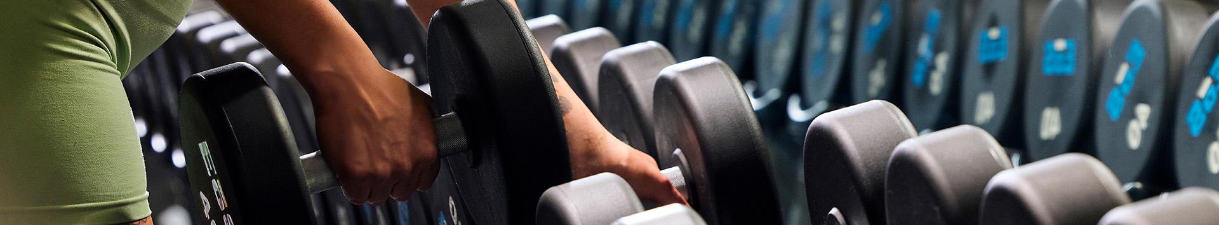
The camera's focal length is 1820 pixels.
Query: What depth would a depth sensor at the camera report for the dumbbell at (632, 92)? Use feet.
Result: 7.1
Query: What is the distance between the camera and the surface at (98, 132)? Use feet.
Result: 5.5
Query: The surface at (108, 9) from the dumbbell at (632, 92), distance? Use feet.
Result: 2.3
Query: I'm trying to figure out how much farther back the surface at (1147, 135) is than the surface at (108, 9). Any idea? Use feet.
Result: 2.5
Query: How far does the surface at (324, 49) lie from the point of view of this shot? Use feet.
Result: 6.1
Query: dist the surface at (324, 49) to the surface at (1147, 135)? Use feet.
Result: 3.9
